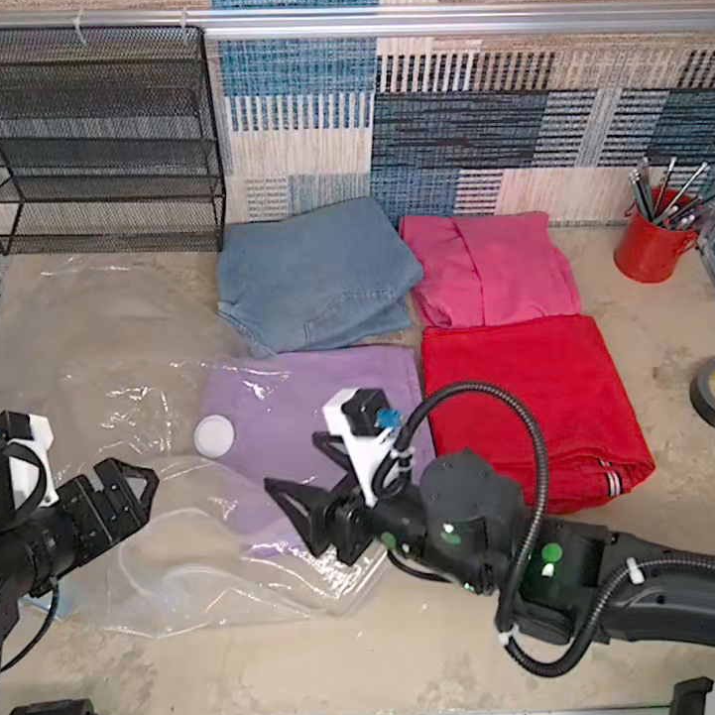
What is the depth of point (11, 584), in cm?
51.9
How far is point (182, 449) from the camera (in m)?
0.964
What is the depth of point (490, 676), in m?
0.817
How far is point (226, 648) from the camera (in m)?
0.833
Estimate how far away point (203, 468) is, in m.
0.864
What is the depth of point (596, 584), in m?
0.531
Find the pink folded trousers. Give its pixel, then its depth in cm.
(474, 271), 109.7 cm
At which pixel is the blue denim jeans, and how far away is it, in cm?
(339, 274), 111.6 cm
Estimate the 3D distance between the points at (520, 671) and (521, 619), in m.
0.040
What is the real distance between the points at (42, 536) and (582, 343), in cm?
74.1
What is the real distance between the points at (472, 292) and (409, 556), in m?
0.542
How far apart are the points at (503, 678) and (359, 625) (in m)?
0.164
